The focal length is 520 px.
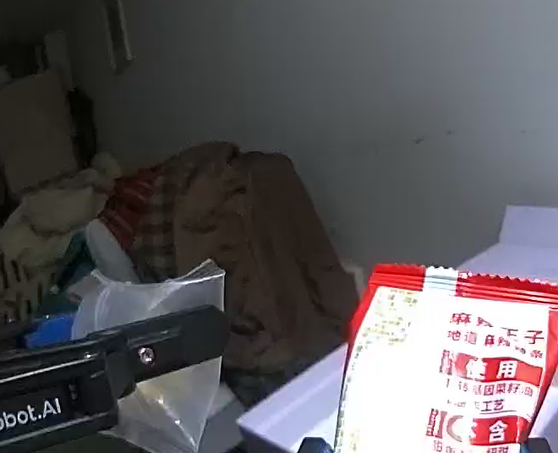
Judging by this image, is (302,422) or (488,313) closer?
(488,313)

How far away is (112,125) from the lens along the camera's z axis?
2.528 m

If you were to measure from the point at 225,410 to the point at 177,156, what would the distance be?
0.505 meters

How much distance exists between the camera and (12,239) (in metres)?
1.990

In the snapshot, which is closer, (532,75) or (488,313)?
(488,313)

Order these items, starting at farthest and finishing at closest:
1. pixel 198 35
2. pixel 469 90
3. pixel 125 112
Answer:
pixel 125 112
pixel 198 35
pixel 469 90

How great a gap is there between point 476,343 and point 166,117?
5.945 ft

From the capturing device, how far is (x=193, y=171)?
3.303ft

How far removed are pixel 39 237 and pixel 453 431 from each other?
2.205m

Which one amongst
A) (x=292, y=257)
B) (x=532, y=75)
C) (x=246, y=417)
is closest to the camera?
(x=246, y=417)

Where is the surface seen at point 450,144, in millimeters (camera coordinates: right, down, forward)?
(268, -136, 799)

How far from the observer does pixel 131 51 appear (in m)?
1.991

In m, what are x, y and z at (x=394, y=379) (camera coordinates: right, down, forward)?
(0.029, 0.039, 0.126)

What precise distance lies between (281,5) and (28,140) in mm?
2346

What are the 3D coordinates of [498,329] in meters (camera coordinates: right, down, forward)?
(0.058, 0.027, 0.127)

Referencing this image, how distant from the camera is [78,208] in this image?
2092 mm

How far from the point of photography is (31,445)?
0.364ft

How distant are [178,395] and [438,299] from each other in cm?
9.8

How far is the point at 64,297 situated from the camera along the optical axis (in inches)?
63.98

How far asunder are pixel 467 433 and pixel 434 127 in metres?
0.767

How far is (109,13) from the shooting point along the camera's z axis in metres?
2.113

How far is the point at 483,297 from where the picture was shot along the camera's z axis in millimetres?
136

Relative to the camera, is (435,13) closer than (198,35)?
Yes
